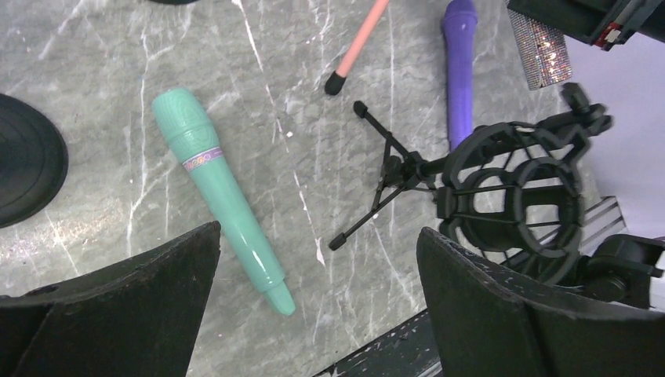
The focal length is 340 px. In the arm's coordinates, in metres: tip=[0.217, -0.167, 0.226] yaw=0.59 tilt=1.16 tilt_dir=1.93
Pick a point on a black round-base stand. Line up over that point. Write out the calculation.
Black round-base stand: pixel (33, 148)
Where the gripper would land: (231, 248)
Gap right in the image ≈ -0.158 m
Gap up in the image ≈ 0.072 m
Image right, in the arm's axes = (cos(yaw), sin(yaw)) = (cos(0.59), sin(0.59)) = (0.831, 0.556)
Image up, in the arm's axes = (-sin(yaw), cos(yaw)) = (-0.556, 0.831)
Move = gap right * image right + gap up * image up = -0.158 * (0.831, 0.556) + 0.072 * (-0.556, 0.831) = (-0.171, -0.028) m
Goal = tip + move = (0.217, -0.167) + (-0.171, -0.028) = (0.046, -0.195) m
Length of the move = sqrt((-0.171)^2 + (-0.028)^2) = 0.173 m
Lined up to begin with (within 0.02 m)? 0.173 >= 0.02, so no
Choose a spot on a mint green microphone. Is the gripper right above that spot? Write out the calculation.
Mint green microphone: pixel (183, 121)
Where the gripper would land: (231, 248)
Gap right in the image ≈ -0.053 m
Gap up in the image ≈ 0.106 m
Image right, in the arm's axes = (cos(yaw), sin(yaw)) = (cos(0.59), sin(0.59)) = (0.831, 0.556)
Image up, in the arm's axes = (-sin(yaw), cos(yaw)) = (-0.556, 0.831)
Move = gap right * image right + gap up * image up = -0.053 * (0.831, 0.556) + 0.106 * (-0.556, 0.831) = (-0.103, 0.059) m
Goal = tip + move = (0.217, -0.167) + (-0.103, 0.059) = (0.114, -0.108) m
Length of the move = sqrt((-0.103)^2 + 0.059^2) = 0.119 m
Lined up (within 0.02 m)? 0.119 >= 0.02, so no
